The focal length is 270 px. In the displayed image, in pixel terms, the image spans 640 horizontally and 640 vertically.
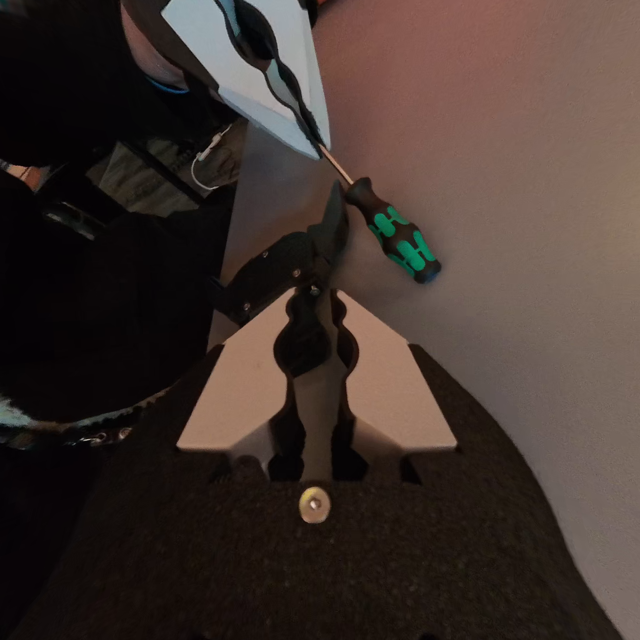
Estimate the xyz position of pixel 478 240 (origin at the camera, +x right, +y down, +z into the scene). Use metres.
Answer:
(0.086, -0.043, 0.145)

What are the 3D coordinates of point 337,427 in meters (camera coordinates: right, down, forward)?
(0.009, 0.059, 0.148)

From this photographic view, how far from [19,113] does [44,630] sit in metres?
0.40

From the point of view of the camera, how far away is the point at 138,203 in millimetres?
2225

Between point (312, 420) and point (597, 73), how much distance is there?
24.5 centimetres

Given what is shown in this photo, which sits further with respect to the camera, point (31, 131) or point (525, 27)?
point (31, 131)

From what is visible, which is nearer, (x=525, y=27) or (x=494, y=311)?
(x=494, y=311)

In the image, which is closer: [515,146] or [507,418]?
[507,418]

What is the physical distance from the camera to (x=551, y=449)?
0.342 ft

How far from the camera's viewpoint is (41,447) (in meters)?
0.20

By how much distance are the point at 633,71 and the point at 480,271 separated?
0.410 feet

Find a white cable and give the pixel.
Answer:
(194, 169)

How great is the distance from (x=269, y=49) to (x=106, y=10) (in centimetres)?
16.4

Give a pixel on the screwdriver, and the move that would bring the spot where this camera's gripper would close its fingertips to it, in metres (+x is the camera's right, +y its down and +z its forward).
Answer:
[398,235], offset (0.040, -0.027, -0.019)

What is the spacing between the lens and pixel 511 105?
0.16 metres

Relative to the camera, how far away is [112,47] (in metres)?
0.22

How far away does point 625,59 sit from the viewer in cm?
13.9

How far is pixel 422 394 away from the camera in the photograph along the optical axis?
76mm

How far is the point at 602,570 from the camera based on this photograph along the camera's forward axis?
0.09 meters

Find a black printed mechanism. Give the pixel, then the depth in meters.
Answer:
(287, 263), 0.171 meters
